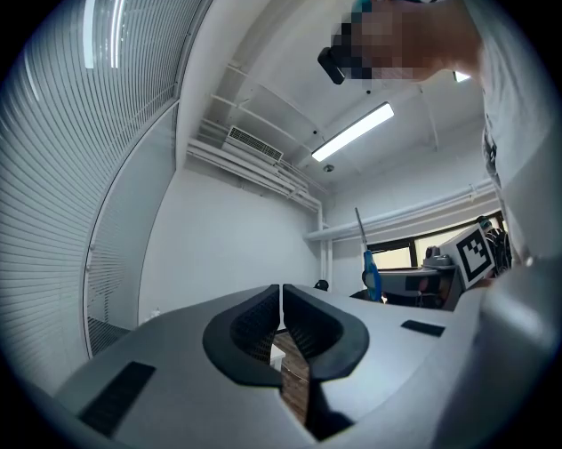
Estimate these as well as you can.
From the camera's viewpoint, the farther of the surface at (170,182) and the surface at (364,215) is the surface at (364,215).
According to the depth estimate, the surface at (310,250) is 305 centimetres from the camera.
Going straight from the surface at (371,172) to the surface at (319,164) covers 111 centimetres.
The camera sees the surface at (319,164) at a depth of 258 centimetres.
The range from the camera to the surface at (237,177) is 241 centimetres.
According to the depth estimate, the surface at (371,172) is 238 centimetres from the camera.
